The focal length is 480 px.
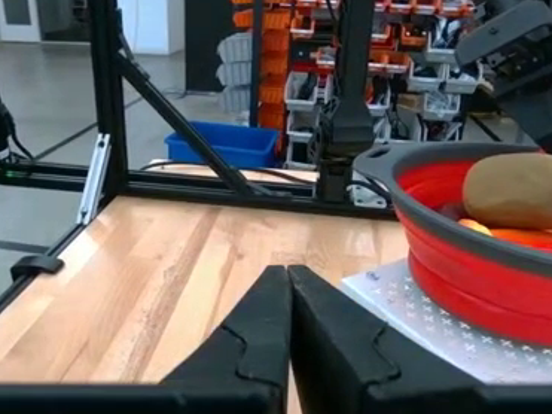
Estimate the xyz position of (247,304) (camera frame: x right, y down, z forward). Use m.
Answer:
(-0.005, 0.017, 0.082)

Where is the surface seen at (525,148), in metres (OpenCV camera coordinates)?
(0.201, -0.048, 0.402)

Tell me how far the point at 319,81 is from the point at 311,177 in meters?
1.560

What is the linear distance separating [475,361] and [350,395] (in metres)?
0.258

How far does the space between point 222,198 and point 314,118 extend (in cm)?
161.7

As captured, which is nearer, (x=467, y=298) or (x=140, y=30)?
(x=467, y=298)

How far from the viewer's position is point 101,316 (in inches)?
20.07

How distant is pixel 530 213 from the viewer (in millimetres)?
311

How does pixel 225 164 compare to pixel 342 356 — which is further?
pixel 225 164

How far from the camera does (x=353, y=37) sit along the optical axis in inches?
26.10

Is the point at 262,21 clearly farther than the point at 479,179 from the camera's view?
Yes

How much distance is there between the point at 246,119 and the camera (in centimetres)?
289.1

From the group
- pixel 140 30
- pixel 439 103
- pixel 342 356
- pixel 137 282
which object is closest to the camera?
pixel 342 356

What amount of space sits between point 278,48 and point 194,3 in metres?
2.136

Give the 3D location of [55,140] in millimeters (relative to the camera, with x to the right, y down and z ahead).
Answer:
(-1620, -487, 3391)

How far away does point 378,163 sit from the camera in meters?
0.353

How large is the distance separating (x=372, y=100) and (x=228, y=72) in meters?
0.930

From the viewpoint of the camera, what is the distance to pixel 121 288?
1.837 ft

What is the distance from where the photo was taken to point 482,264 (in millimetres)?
265

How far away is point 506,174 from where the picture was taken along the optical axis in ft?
1.037

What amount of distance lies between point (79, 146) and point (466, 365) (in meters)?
3.487

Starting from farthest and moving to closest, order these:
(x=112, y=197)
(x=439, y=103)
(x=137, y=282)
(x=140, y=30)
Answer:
(x=140, y=30) → (x=439, y=103) → (x=112, y=197) → (x=137, y=282)

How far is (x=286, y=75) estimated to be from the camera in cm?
249.5
